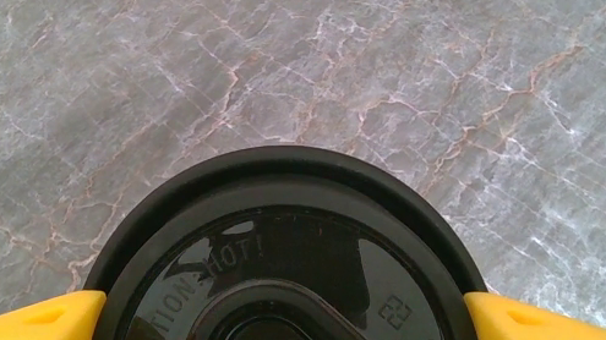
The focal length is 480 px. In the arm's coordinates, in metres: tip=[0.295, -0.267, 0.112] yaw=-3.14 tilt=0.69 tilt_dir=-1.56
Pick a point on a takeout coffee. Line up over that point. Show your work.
Takeout coffee: pixel (283, 301)
Spot straight below the gripper: (282, 318)
Gap right in the image ≈ 0.000 m
Gap up in the image ≈ 0.004 m
Image right, in the arm's axes = (cos(yaw), sin(yaw)) = (cos(-3.14), sin(-3.14)) = (-1.000, -0.002)
Image up, in the arm's axes = (-sin(yaw), cos(yaw)) = (0.002, -1.000)
Move = gap right * image right + gap up * image up = 0.000 * (-1.000, -0.002) + 0.004 * (0.002, -1.000) = (0.000, -0.004) m
Target = tip + move = (0.295, -0.267) + (0.000, -0.004) = (0.295, -0.271) m
Length of the move = sqrt(0.000^2 + (-0.004)^2) = 0.004 m
Lined up to begin with (within 0.02 m)? 0.004 < 0.02, so yes
